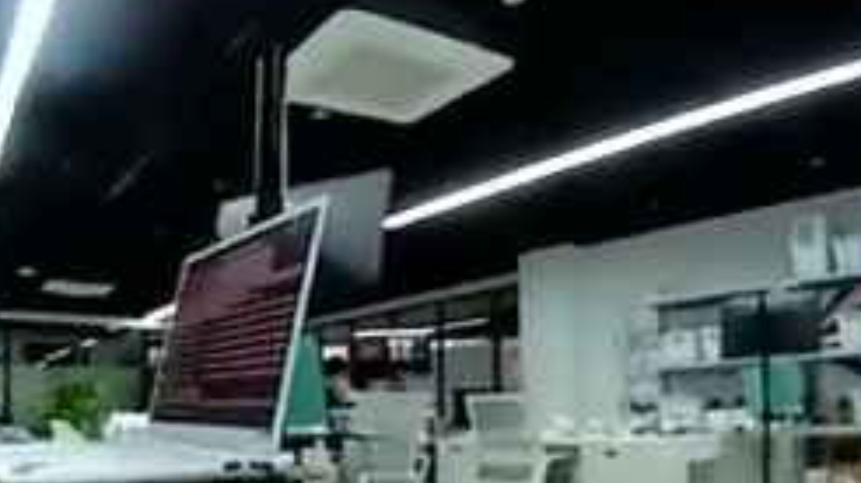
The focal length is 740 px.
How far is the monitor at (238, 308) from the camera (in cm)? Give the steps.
Actual size ≈ 21.9 cm
Endpoints: (213, 427), (256, 229)
Size in the image = √((256 - 213)² + (427 - 229)²) = 203 px
Distance from the camera = focal length × actual size / size in the image = 740 × 21.9 / 203 = 79.8 cm
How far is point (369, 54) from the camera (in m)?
3.12
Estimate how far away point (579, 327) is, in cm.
545.4
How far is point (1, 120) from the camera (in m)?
3.56
